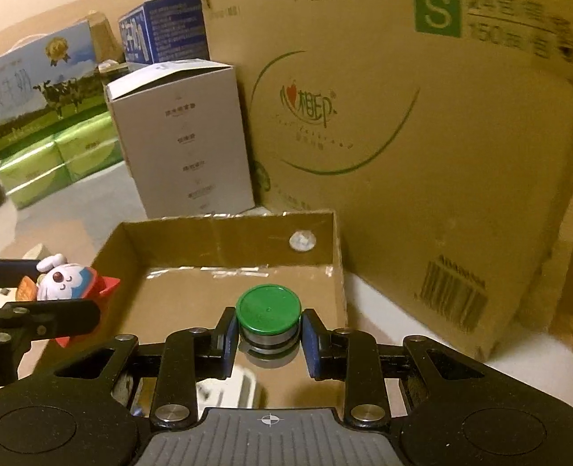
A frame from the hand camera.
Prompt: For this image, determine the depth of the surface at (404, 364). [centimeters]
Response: About 8.5 centimeters.

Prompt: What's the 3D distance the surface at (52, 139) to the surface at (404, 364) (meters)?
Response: About 0.652 meters.

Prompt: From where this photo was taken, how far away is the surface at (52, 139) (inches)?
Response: About 19.3 inches.

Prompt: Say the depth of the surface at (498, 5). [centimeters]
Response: About 10.6 centimeters.

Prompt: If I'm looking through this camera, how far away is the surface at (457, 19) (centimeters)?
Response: About 12.8 centimeters.

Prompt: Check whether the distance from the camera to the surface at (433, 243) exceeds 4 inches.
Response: Yep.

